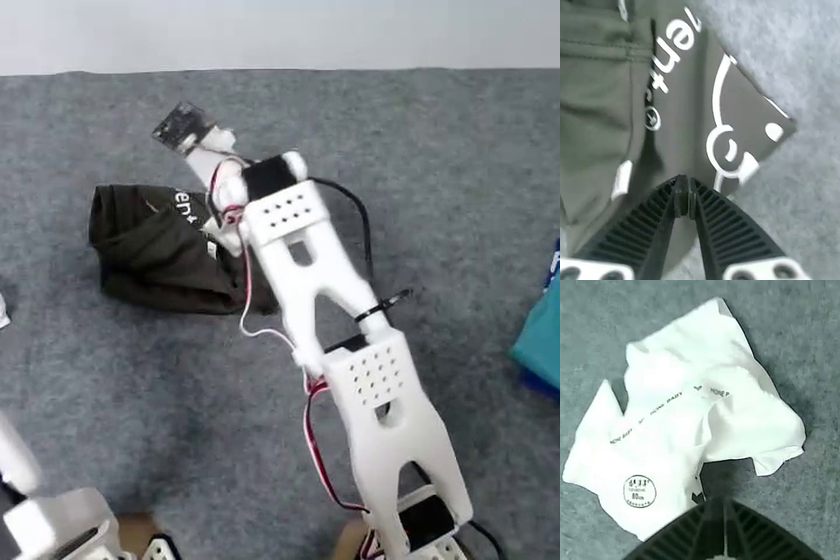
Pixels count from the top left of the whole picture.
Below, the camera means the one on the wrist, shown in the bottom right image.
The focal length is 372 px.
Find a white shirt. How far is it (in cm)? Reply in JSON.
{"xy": [687, 410], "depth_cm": 24.8}
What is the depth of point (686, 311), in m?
0.325
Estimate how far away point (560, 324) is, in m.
0.353
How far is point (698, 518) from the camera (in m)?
0.121
